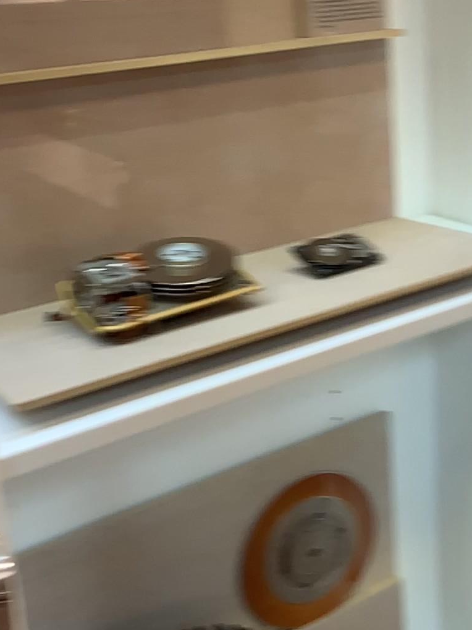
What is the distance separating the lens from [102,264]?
44.5 inches

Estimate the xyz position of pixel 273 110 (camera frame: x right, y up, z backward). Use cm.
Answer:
(5, 29, -139)

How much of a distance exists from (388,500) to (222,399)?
0.72 m

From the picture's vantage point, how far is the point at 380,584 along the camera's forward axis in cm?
178

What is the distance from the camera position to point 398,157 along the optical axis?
1505mm

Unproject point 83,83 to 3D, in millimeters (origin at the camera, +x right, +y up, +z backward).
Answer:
(-192, 291, -1246)

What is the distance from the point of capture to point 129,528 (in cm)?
148

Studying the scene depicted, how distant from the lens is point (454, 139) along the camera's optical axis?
152 cm

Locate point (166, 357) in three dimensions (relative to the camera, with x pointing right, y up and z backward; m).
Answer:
(-0.07, -0.04, -1.08)

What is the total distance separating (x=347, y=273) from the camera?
127 cm

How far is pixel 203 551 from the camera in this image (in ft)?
5.15

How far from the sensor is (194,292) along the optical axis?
117 centimetres

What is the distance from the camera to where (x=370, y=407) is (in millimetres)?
1659
